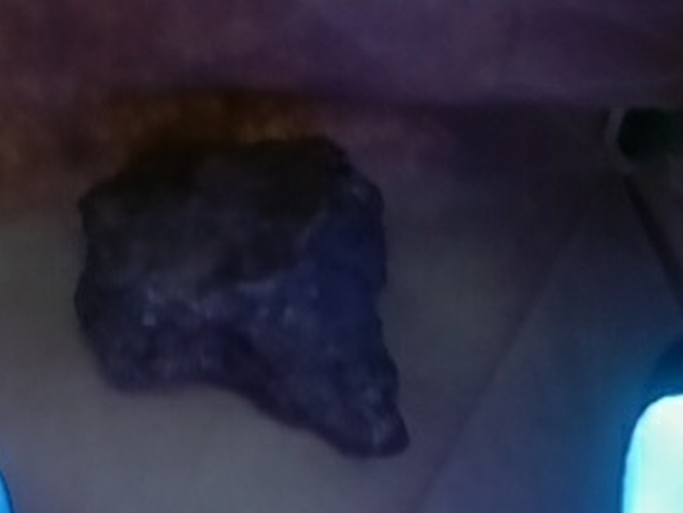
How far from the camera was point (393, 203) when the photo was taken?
4.34 inches

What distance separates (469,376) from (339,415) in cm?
2.0

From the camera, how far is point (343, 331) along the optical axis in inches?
3.33

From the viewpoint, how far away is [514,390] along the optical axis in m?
0.10

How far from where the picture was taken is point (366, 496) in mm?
97

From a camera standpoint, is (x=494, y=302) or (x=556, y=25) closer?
(x=556, y=25)

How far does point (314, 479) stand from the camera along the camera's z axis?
97 millimetres

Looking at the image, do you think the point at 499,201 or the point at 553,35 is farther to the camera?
the point at 499,201

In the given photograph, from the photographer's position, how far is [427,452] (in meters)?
0.10

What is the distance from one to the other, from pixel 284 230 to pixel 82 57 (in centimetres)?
3.3

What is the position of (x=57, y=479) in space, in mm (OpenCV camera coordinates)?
(-32, 26, 94)

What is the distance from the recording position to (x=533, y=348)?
10.5cm

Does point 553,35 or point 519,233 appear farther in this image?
point 519,233

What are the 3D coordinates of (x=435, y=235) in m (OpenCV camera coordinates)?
(0.012, -0.003, 0.109)

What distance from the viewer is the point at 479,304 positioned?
10.7cm

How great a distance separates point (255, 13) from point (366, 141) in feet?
0.09

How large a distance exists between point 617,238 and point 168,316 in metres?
0.06

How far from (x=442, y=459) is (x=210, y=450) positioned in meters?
0.03

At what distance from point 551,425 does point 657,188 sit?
0.03 m

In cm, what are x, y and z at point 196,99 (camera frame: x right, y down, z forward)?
(-1.7, -1.8, 9.5)

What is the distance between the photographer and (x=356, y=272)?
85 mm
